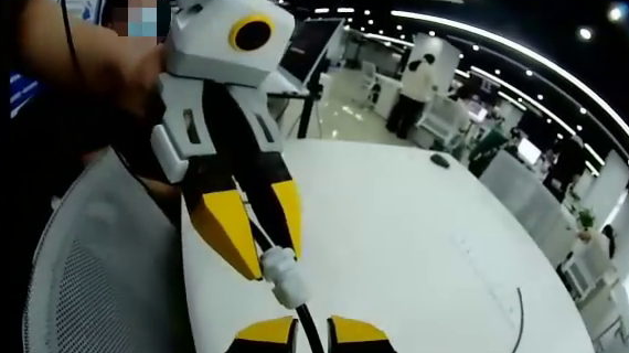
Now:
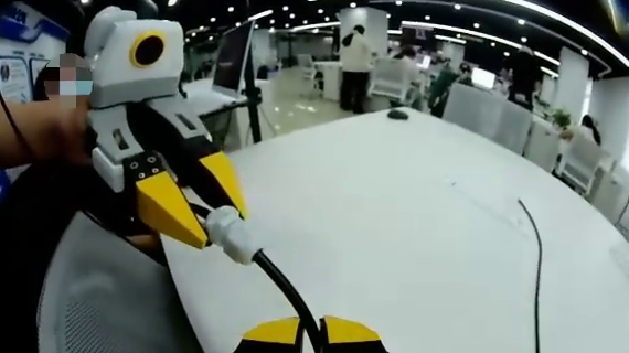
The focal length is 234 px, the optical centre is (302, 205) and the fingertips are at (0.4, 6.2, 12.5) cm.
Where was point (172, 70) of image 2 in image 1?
[267, 63]
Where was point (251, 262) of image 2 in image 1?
[293, 309]
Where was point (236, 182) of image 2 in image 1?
[299, 219]
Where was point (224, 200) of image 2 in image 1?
[286, 240]
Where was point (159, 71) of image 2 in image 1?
[254, 60]
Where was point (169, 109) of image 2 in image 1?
[250, 105]
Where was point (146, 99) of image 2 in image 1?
[228, 84]
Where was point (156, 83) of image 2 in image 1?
[245, 71]
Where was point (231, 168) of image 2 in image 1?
[297, 201]
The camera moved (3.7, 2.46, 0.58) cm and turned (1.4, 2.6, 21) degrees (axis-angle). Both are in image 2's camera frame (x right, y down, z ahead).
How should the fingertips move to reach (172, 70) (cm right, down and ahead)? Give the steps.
In image 1: (267, 63)
Lens distortion: too large to triangulate
Estimated depth ≈ 14.2 cm
Right of the camera ≈ -10.3 cm
Down from the camera ≈ -10.7 cm
From the fingertips = (right, down, depth) − fingertips = (-10.3, -10.7, 14.2) − (0.4, 6.2, 12.5) = (-10.7, -16.9, 1.7) cm
Between the fingers? no
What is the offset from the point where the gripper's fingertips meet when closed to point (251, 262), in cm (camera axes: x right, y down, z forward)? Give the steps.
In image 1: (293, 309)
Lens distortion: small
Without the rotation = (293, 309) rotated by (-1.4, -2.6, -21) degrees = (322, 314)
Parallax in x = 322 − 251 = 71 px
Pixels from centre = 322 − 302 = 20 px
Depth = (focal length × move right − pixels from centre × move ahead) / parallax = (234 × 3.7 − 20 × 0.58) / 71 = (865.8 − 11.6) / 71 = 854.2 / 71 = 12.0 cm
Right of the camera ≈ -2.7 cm
Down from the camera ≈ 3.1 cm
From the fingertips = (right, down, depth) − fingertips = (-2.7, 3.1, 12.0) − (0.4, 6.2, 12.5) = (-3.1, -3.1, -0.5) cm
Between the fingers? no
